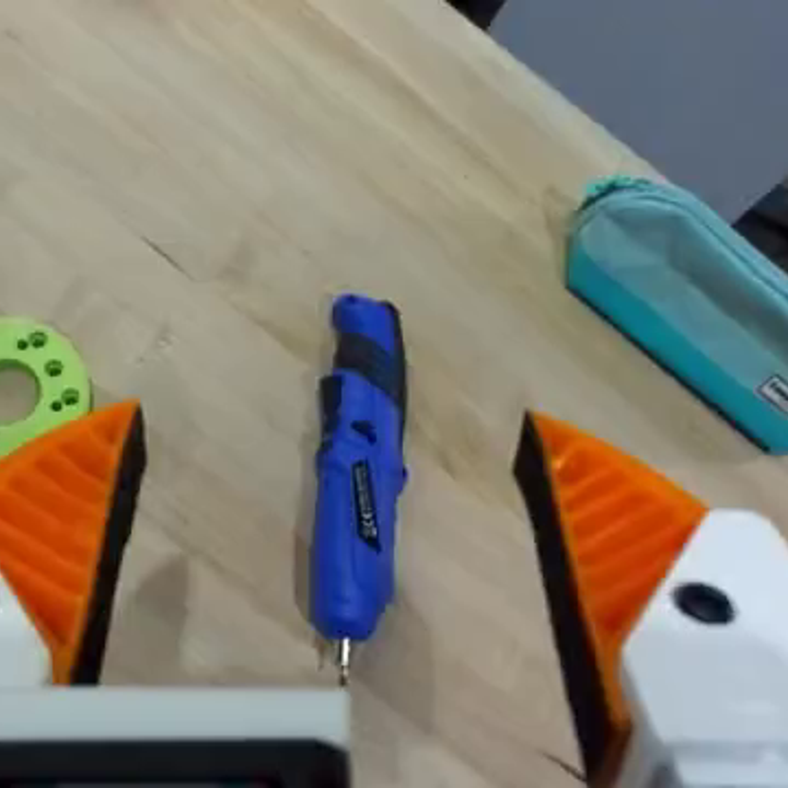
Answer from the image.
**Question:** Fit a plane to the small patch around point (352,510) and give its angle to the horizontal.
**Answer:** 22°

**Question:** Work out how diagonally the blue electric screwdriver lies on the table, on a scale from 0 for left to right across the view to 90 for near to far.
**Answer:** 88°

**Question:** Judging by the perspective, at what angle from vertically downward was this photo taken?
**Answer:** 26°

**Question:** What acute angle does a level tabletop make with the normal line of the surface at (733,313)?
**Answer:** 15°

